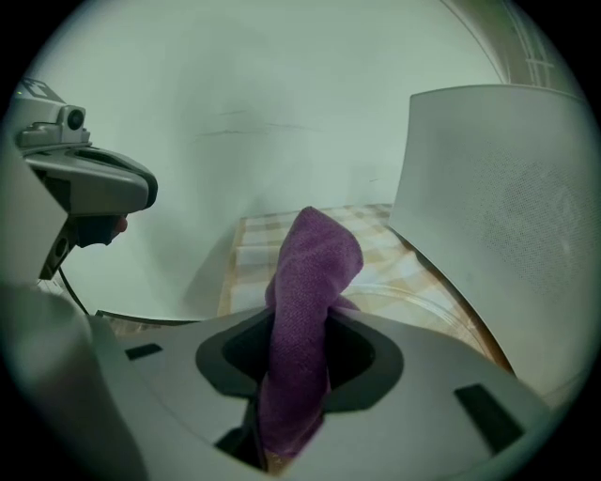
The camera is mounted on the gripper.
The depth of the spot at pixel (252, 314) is 0.083 meters.
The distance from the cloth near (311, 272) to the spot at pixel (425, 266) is 0.209 meters.
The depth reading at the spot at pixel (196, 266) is 0.512 meters.
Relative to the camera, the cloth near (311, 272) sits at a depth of 0.093 meters.
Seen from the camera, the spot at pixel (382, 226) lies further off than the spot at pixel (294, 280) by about 0.190 meters.
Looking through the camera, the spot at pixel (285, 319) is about 0.079 meters away.
